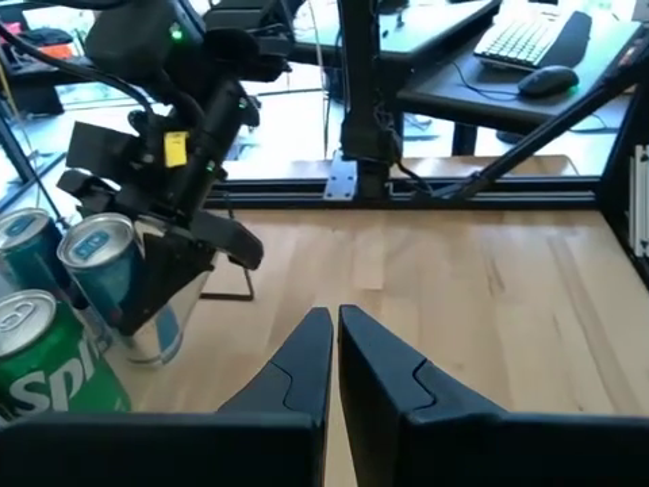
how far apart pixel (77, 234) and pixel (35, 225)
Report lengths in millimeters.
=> 42 mm
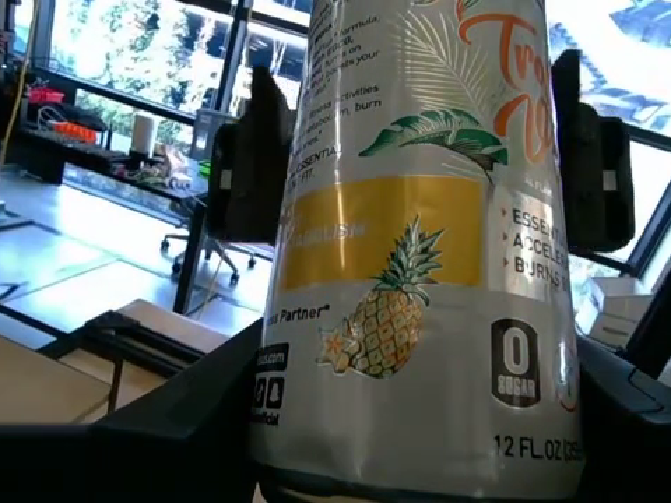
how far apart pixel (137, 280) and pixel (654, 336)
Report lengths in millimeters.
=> 2708 mm
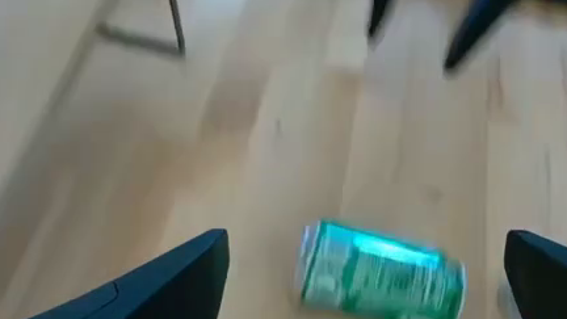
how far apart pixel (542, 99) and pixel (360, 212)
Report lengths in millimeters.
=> 263 mm
